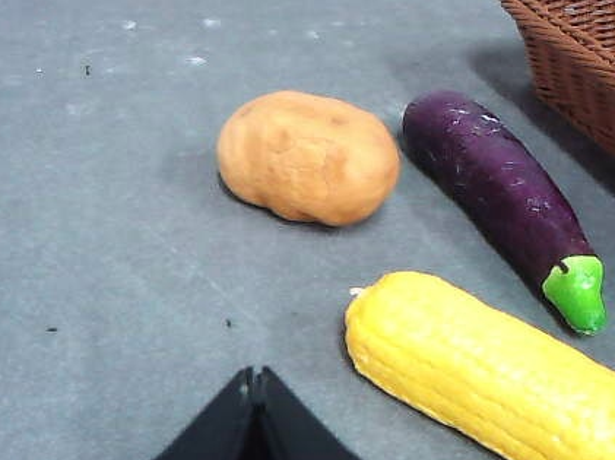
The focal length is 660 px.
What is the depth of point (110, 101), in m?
0.430
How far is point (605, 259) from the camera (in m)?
0.323
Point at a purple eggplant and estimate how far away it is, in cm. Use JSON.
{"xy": [503, 199], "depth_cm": 31.3}
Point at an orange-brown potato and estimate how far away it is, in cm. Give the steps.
Position in the image: (308, 158)
Edges: (216, 141), (397, 175)
Apparent size = √((397 - 216)² + (175 - 141)²) = 184 px
Physical size ≈ 9.1 cm
Depth = focal length · physical size / apparent size = 660 · 9.1 / 184 = 32.6 cm
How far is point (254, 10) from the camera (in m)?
0.562
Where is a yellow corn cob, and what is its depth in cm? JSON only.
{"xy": [529, 393], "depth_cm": 21.0}
